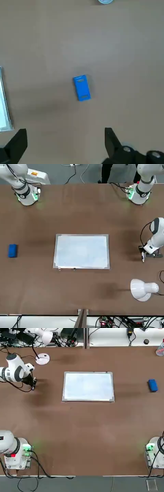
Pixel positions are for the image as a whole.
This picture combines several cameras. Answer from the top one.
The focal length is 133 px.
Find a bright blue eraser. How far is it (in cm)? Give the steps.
Location: (81, 87)
Opposite edges: (79, 75), (84, 100)
Size in pixels = √((84 − 79)² + (100 − 75)²) = 25 px
Actual size ≈ 11.1 cm
Distance = focal length × actual size ÷ size in pixels = 133 × 11.1 ÷ 25 = 59.1 cm
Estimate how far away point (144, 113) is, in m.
0.626
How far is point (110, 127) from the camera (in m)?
0.630
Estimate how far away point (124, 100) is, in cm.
61.5
